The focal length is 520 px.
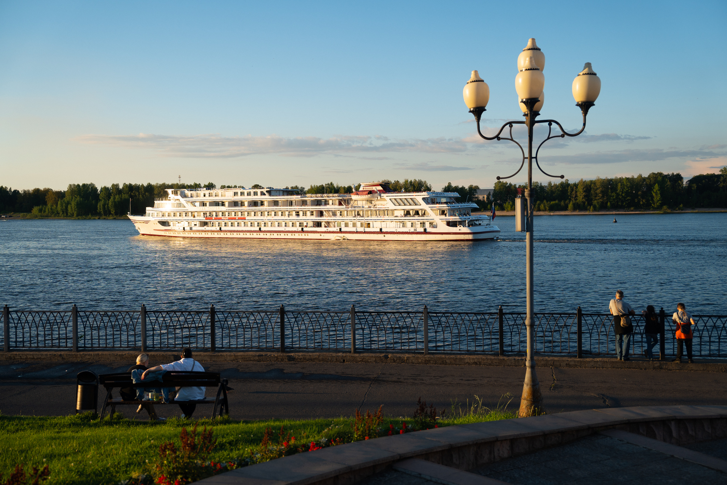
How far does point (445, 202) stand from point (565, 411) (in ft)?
214

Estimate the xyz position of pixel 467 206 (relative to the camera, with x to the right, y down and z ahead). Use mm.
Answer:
(14437, -4944, 72000)

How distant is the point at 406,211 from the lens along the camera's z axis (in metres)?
73.8

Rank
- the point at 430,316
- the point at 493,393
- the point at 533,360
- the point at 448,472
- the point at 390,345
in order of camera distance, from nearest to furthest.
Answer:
the point at 448,472 < the point at 533,360 < the point at 493,393 < the point at 390,345 < the point at 430,316

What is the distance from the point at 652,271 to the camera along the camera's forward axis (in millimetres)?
41938

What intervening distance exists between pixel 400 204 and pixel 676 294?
4499 cm

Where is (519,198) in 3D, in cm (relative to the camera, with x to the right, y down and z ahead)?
(215, -61, 718)

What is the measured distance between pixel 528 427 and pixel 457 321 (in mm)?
16698

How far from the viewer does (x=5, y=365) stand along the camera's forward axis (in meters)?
11.0

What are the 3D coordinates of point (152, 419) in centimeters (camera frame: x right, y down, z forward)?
(-292, 245, 719)

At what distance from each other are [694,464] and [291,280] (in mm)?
35012

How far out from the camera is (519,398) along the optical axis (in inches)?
336

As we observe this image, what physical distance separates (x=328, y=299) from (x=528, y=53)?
24.0 m

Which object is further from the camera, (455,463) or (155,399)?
(155,399)

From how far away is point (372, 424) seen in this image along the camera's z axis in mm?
5785

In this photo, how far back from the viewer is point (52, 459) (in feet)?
17.4

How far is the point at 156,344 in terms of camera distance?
17.4 metres

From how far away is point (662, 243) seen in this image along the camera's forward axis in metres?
65.4

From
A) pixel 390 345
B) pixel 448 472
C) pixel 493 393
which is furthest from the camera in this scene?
pixel 390 345

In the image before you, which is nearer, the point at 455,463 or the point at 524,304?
the point at 455,463

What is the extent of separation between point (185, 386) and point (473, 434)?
13.1ft

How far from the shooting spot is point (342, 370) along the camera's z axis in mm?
10281

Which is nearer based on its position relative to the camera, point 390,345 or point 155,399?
point 155,399
